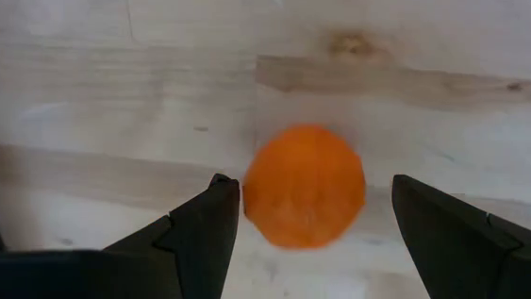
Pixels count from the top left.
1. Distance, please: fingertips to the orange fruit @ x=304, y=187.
Approx. 12mm.
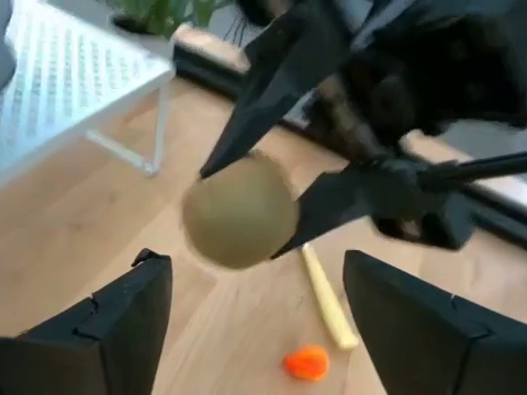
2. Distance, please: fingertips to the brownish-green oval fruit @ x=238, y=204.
Approx. 30mm.
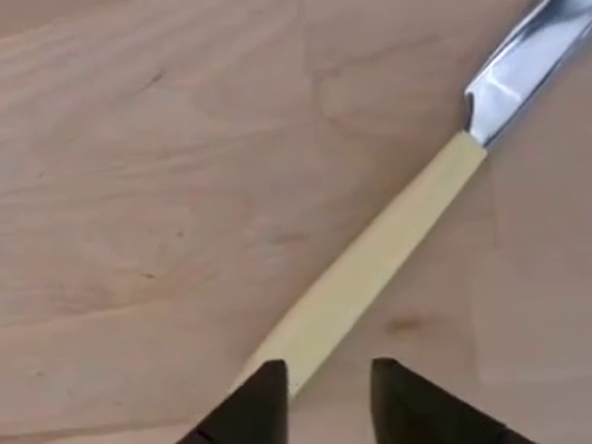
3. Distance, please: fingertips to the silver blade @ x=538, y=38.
Approx. 113mm.
